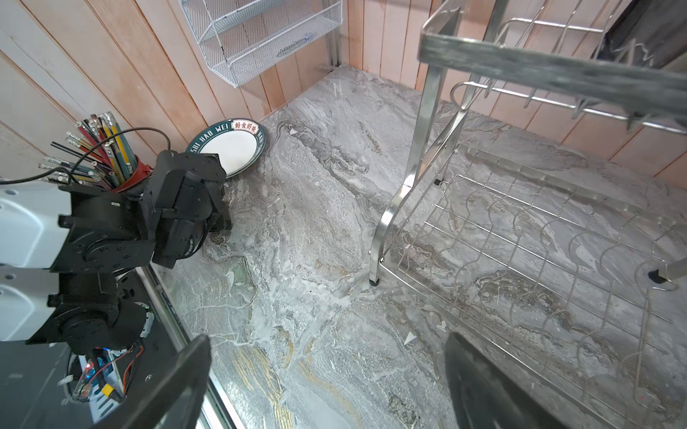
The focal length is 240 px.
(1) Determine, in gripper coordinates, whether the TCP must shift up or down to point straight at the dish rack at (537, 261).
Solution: Down.
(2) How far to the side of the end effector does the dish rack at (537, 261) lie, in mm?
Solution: Right by 326 mm.
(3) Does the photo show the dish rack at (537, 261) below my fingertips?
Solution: No.
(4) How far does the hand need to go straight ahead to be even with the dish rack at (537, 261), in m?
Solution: 0.228 m.
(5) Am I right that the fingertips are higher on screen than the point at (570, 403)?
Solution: Yes.
